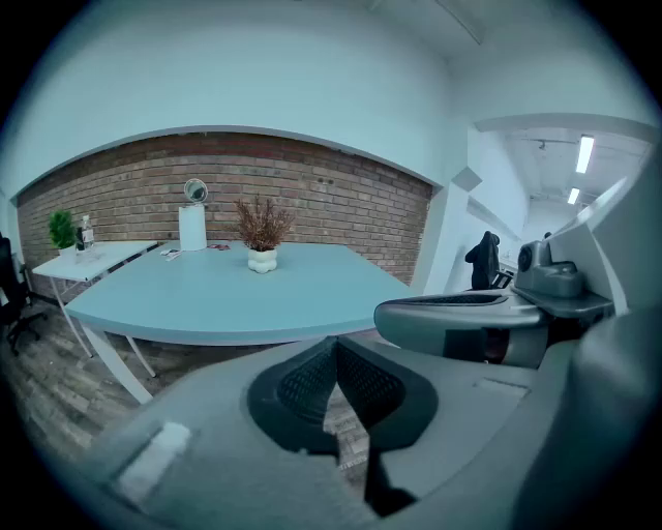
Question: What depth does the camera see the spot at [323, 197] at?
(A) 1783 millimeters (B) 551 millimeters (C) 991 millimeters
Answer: C

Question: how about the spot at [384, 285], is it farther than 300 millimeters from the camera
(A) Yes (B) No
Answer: A

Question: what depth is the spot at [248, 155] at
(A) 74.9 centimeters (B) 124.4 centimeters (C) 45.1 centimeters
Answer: A

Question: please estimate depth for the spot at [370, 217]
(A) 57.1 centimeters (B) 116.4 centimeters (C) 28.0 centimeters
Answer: B

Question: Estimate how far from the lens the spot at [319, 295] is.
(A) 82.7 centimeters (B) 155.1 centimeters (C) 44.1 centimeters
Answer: C

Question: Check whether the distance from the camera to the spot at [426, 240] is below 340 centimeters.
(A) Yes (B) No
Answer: A

